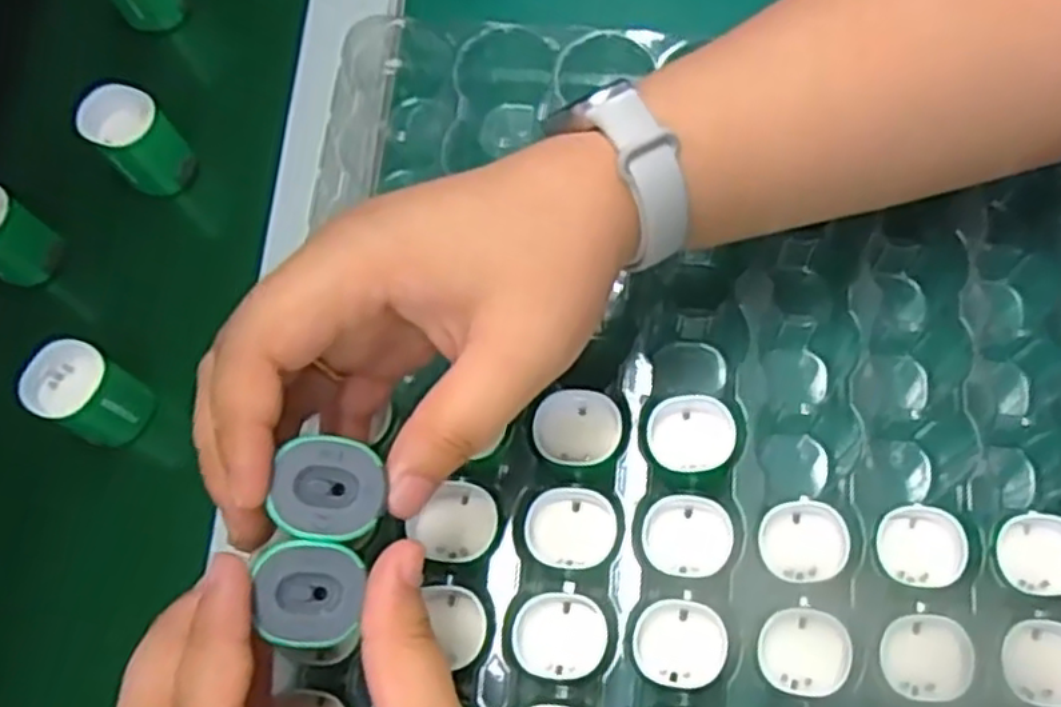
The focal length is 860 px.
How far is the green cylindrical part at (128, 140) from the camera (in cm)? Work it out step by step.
Edges: (89, 92), (188, 186)
True span ≈ 5.7 cm
Span in the image = √((188 − 89)² + (186 − 92)²) = 137 px
Distance from the camera = focal length × true span / span in the image = 860 × 5.7 / 137 = 35.8 cm
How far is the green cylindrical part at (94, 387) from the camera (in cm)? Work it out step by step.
Edges: (27, 362), (149, 423)
True span ≈ 5.3 cm
Span in the image = √((149 − 27)² + (423 − 362)²) = 136 px
Distance from the camera = focal length × true span / span in the image = 860 × 5.3 / 136 = 33.5 cm
